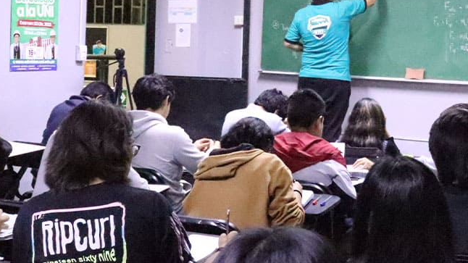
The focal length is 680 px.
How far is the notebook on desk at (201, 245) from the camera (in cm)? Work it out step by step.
Endpoints: (188, 237), (218, 237)
Actual size ~ 10.0 cm
Size in the image = 218 - 188 = 30 px
Depth = focal length * actual size / size in the image = 680 * 10.0 / 30 = 226.7 cm
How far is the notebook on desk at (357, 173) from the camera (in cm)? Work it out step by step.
Endpoints: (346, 167), (368, 170)
Actual size ~ 12.3 cm
Size in the image = sqrt((368 - 346)**2 + (170 - 167)**2) = 22 px
Depth = focal length * actual size / size in the image = 680 * 12.3 / 22 = 380.2 cm
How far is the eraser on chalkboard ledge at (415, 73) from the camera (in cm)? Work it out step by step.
Endpoints: (405, 73), (425, 74)
Actual size ~ 16.6 cm
Size in the image = sqrt((425 - 405)**2 + (74 - 73)**2) = 20 px
Depth = focal length * actual size / size in the image = 680 * 16.6 / 20 = 564.4 cm
